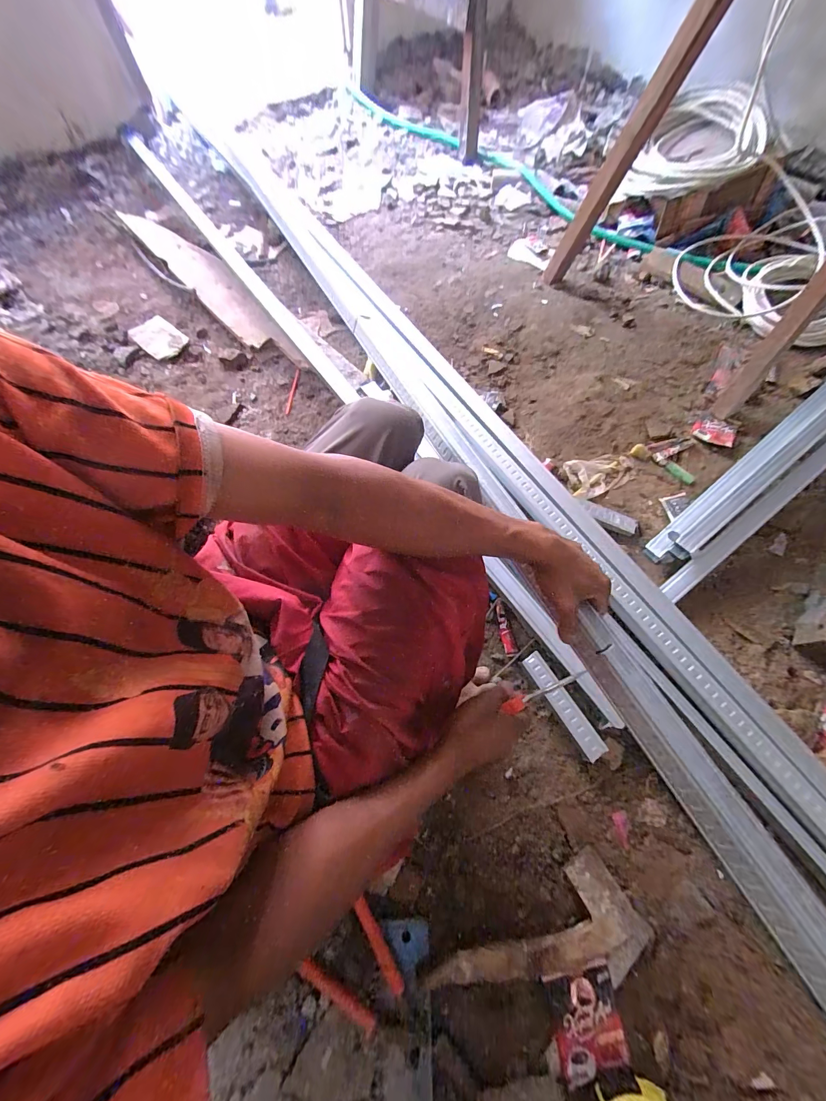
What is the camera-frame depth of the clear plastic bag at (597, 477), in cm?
85.4
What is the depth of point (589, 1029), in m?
0.46
